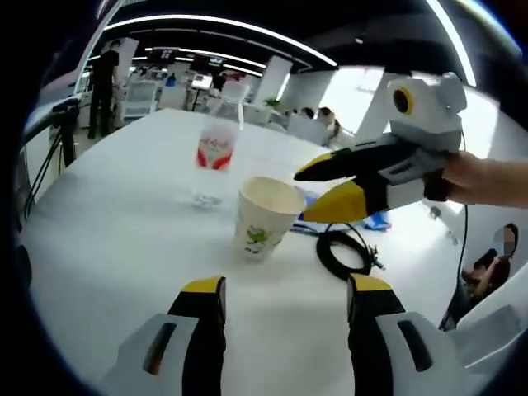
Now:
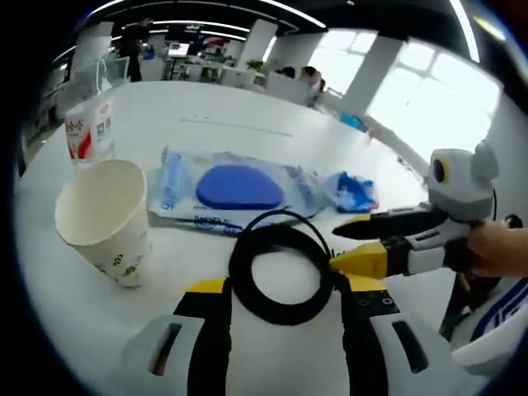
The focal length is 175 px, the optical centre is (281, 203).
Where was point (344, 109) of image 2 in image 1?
hidden
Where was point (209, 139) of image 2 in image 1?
[274, 174]
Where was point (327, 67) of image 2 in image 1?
[339, 106]
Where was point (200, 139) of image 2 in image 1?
[267, 173]
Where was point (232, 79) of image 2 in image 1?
[251, 116]
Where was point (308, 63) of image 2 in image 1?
[321, 102]
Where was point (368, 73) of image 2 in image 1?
[377, 111]
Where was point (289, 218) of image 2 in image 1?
[340, 228]
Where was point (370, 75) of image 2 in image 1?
[378, 113]
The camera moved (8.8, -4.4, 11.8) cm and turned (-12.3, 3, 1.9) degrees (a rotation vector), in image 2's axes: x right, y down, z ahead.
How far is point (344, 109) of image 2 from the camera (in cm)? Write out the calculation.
Match in image 1: hidden, so can't triangulate
Depth ≈ 194.4 cm
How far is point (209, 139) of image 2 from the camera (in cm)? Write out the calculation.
Match in image 1: (274, 174)
Lens distortion: too large to triangulate
Depth ≈ 28.9 cm
